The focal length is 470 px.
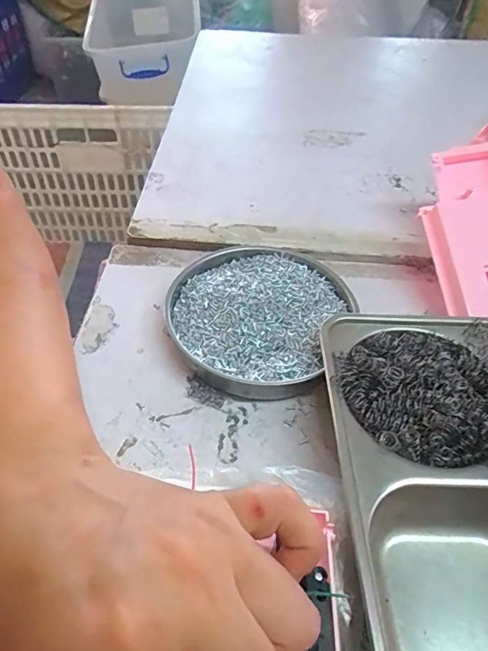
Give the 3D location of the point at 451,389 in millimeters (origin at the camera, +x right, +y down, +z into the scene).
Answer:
(114, 36, 266)

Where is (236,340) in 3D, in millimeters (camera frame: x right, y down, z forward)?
(-6, 11, 331)

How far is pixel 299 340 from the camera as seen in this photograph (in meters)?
0.33

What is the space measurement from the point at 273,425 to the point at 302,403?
25mm

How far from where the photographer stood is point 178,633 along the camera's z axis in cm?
12.4

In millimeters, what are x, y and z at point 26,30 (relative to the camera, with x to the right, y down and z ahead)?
(-988, -1333, 2151)

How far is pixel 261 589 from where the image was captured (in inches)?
5.82

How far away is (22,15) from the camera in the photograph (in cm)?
213.4

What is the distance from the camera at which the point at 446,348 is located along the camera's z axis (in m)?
0.30

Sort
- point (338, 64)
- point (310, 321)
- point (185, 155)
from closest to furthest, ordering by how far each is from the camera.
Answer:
point (310, 321) < point (185, 155) < point (338, 64)

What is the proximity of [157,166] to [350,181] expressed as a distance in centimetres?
20.0

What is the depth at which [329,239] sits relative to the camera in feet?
1.40

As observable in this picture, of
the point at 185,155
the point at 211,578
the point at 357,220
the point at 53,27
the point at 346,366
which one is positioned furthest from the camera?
the point at 53,27

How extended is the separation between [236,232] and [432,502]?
10.78 inches

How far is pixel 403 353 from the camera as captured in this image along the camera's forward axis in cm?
28.9

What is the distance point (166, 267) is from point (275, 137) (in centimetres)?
26.1

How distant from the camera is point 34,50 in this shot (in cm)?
216.3

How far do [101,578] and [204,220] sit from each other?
13.86 inches

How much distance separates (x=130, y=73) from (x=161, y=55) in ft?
0.36

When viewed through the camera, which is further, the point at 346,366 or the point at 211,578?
the point at 346,366

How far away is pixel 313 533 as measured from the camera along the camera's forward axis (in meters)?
0.17

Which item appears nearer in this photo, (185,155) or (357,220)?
(357,220)

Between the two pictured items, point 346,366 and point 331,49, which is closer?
point 346,366
